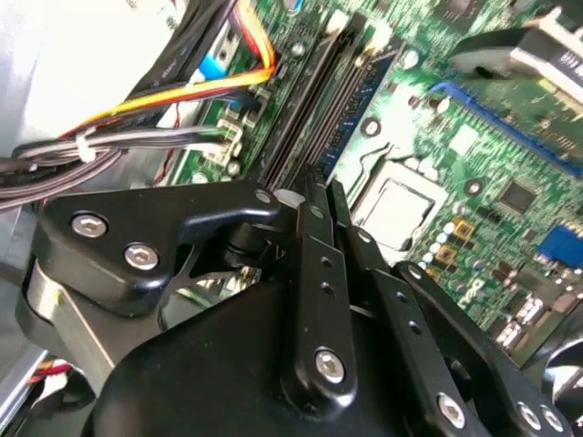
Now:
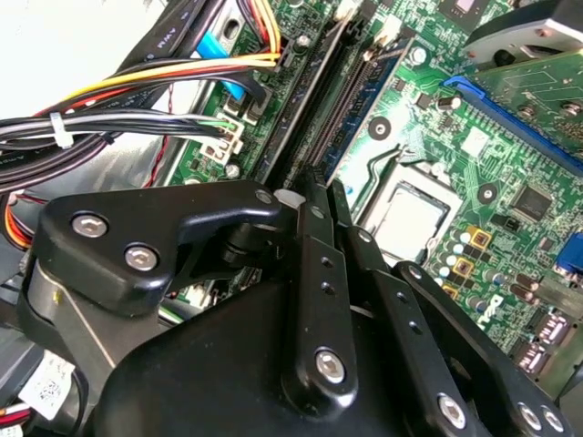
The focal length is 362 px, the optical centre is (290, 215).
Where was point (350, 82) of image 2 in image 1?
[343, 85]
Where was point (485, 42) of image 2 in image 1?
[467, 57]
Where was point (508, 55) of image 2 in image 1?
[486, 71]
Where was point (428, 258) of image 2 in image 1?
[413, 245]
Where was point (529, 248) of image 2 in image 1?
[512, 238]
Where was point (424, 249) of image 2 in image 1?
[410, 238]
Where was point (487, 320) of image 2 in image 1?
[468, 300]
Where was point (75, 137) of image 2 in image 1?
[96, 153]
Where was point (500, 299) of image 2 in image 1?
[481, 282]
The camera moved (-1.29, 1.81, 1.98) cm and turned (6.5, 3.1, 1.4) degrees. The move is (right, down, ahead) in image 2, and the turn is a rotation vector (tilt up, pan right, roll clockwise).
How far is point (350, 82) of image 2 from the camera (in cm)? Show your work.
Match in image 1: (343, 85)
Lens distortion: small
Corrected for the turn = (343, 85) rotated by (-6.5, -3.1, -1.4) degrees = (319, 129)
Shift in y = 129 - 82 = 47 px
Pixels from centre = 129 - 215 = -86 px
Depth = (focal length · move down - pixels from centre · move ahead) / shift = (362 · 1.81 - (-86) · 1.98) / 47 = (655.22 - (-170.28)) / 47 = 825.5 / 47 = 17.6 cm
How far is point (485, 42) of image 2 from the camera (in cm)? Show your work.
Match in image 1: (467, 57)
Lens distortion: small
Corrected for the turn = (467, 57) rotated by (-6.5, -3.1, -1.4) degrees = (434, 103)
Shift in y = 103 - 42 = 61 px
Pixels from centre = 103 - 215 = -112 px
Depth = (focal length · move down - pixels from centre · move ahead) / shift = (362 · 1.81 - (-112) · 1.98) / 61 = (655.22 - (-221.76)) / 61 = 876.98 / 61 = 14.4 cm
